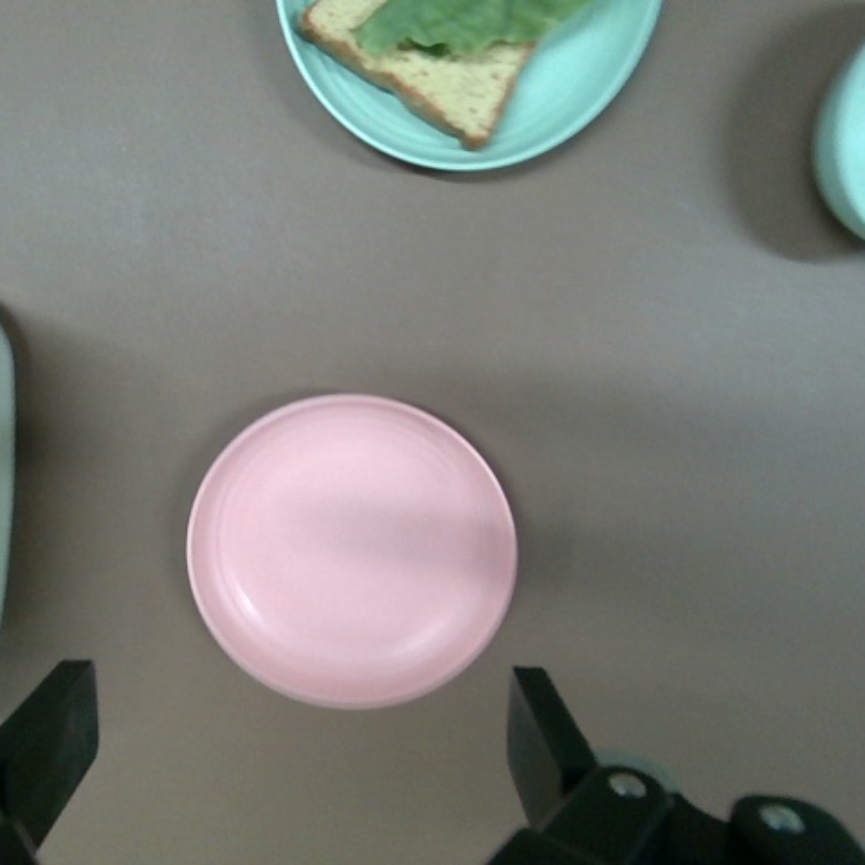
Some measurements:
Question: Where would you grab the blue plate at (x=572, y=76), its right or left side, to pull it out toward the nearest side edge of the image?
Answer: Right

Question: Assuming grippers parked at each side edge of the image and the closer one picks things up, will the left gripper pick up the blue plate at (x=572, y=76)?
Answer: No

